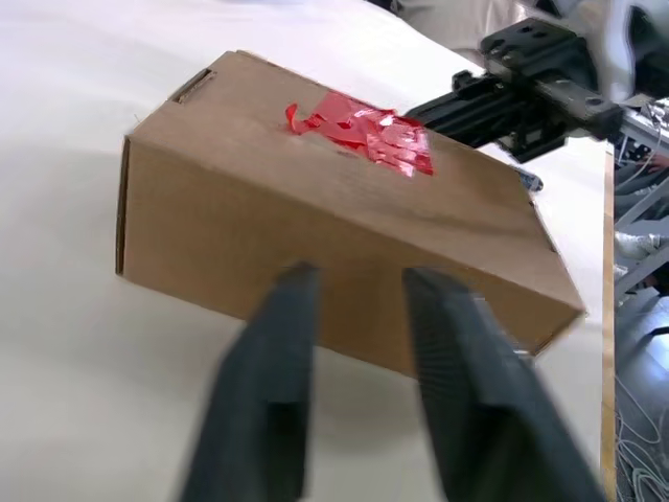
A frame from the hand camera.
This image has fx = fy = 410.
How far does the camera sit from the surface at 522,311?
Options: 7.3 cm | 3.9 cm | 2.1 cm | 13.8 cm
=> 13.8 cm
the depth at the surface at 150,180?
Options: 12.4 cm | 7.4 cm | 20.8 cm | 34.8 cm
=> 12.4 cm
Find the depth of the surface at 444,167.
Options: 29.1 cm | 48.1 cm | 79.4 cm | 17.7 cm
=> 17.7 cm
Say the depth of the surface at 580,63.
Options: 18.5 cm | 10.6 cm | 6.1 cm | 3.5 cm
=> 18.5 cm
